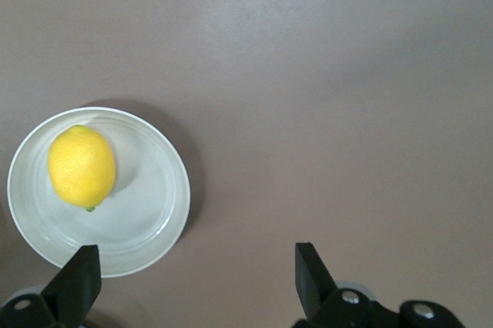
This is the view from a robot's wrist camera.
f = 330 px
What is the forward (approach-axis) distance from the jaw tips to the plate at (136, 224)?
216 millimetres
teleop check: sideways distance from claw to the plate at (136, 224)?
left: 84 millimetres
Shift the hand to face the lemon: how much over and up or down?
left: 120 millimetres, up: 8 millimetres
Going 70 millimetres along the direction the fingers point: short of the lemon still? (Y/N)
Y
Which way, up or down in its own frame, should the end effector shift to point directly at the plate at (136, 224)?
down
